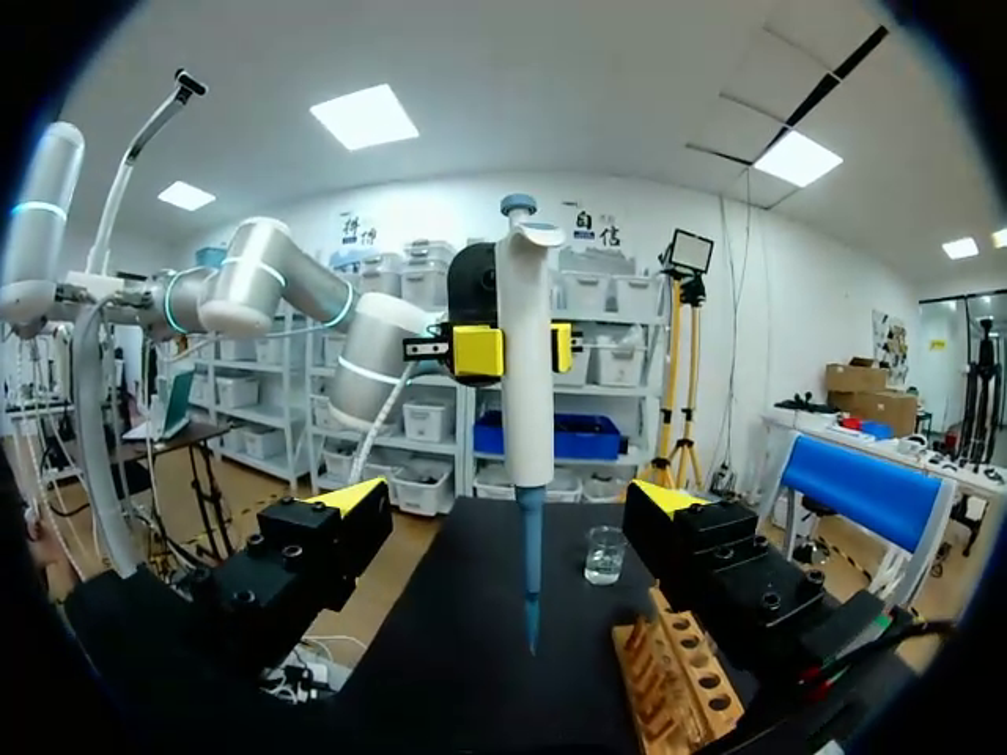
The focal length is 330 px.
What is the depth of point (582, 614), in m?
0.367
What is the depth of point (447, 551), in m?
0.527
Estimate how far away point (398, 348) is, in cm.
37.0
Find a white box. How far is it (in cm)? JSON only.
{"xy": [428, 417], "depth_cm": 196.8}
